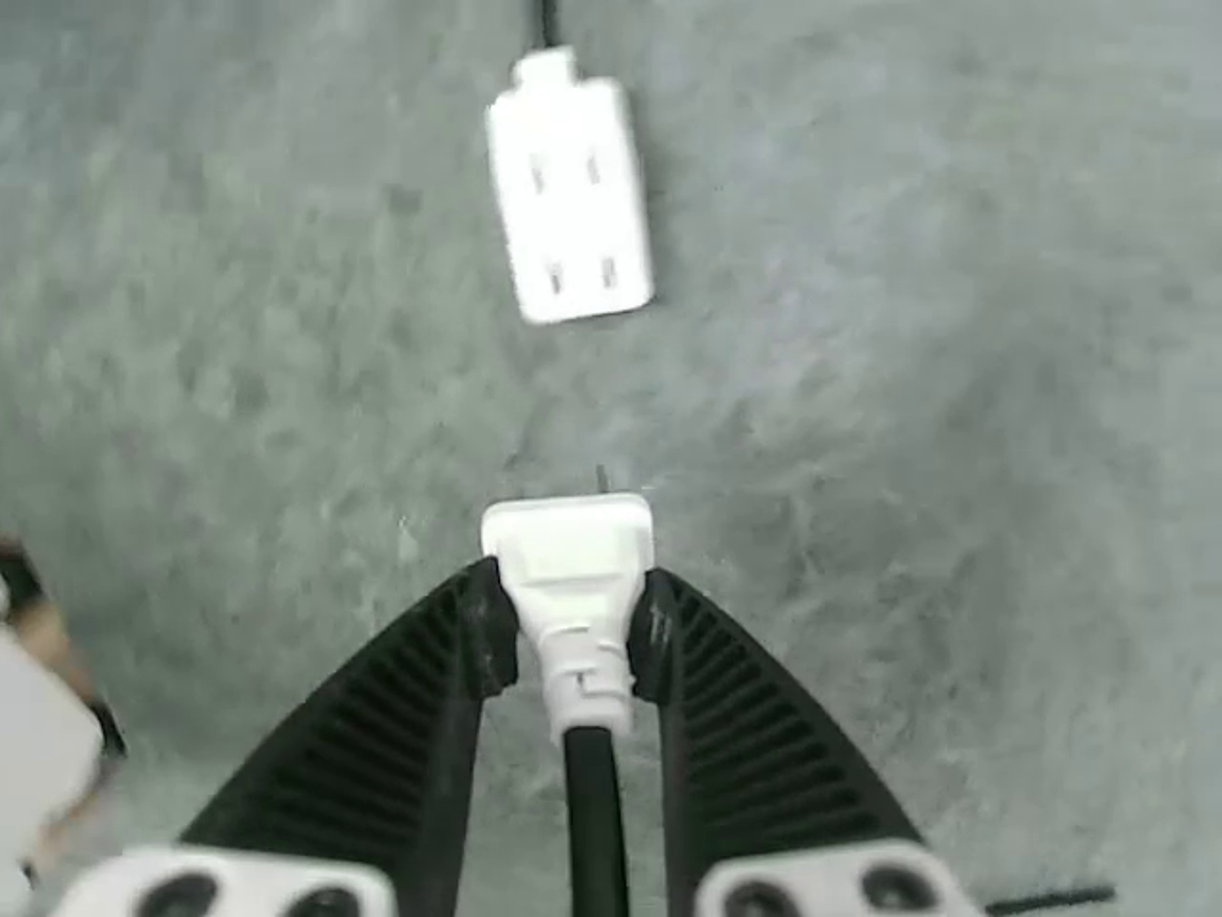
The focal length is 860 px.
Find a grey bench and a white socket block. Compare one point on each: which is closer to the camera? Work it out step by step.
Grey bench: pixel (917, 383), depth ≈ 24.1 cm
White socket block: pixel (569, 188), depth ≈ 20.4 cm
Comparison: 20.4 < 24.1
Answer: white socket block
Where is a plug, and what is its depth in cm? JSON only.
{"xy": [568, 545], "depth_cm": 13.1}
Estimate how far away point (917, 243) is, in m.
0.227
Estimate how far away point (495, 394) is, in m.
0.227
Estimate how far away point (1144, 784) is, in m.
0.318
